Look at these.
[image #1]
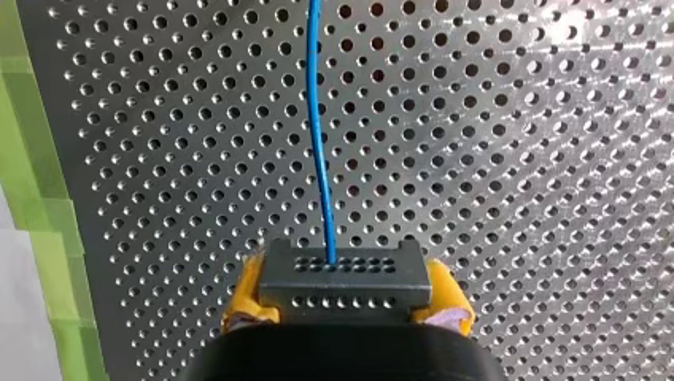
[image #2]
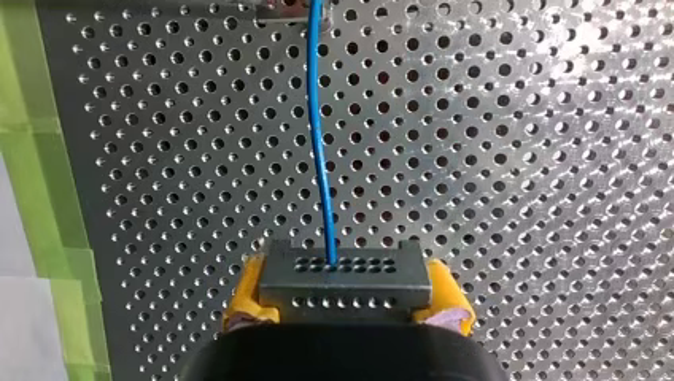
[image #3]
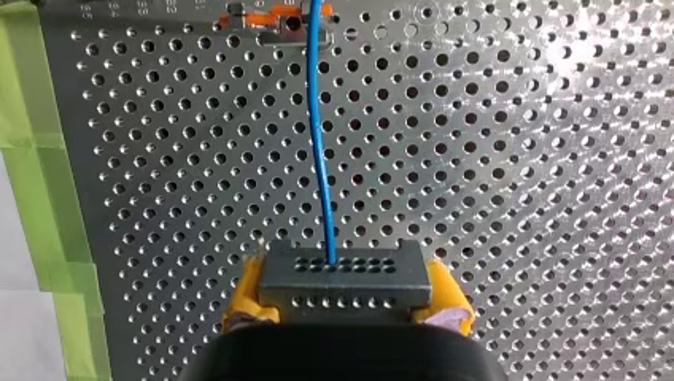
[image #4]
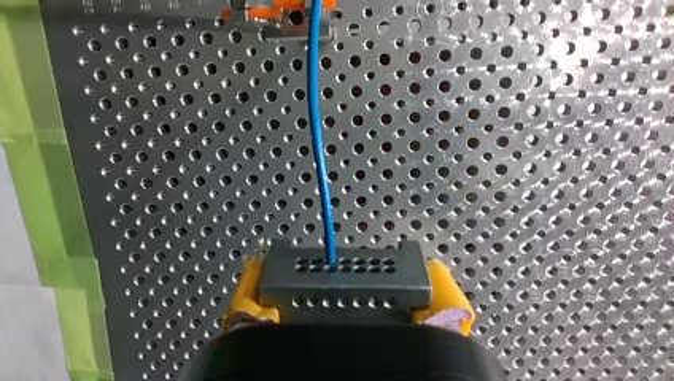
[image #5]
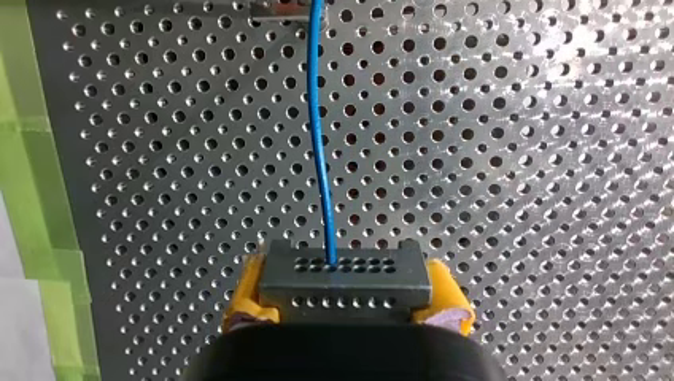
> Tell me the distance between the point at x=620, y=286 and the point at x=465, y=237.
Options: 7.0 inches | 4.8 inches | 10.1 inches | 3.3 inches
4.8 inches
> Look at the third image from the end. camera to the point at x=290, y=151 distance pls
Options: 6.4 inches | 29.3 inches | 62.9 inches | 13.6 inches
13.6 inches
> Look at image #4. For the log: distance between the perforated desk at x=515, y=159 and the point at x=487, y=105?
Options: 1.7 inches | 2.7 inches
1.7 inches
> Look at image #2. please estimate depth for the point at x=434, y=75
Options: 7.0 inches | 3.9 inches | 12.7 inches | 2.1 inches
12.7 inches
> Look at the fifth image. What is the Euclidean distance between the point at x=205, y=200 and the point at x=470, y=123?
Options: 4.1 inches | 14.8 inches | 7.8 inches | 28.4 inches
7.8 inches
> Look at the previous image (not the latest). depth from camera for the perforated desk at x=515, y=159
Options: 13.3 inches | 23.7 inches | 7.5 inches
13.3 inches
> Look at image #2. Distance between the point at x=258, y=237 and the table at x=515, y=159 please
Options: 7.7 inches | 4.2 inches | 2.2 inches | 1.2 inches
7.7 inches
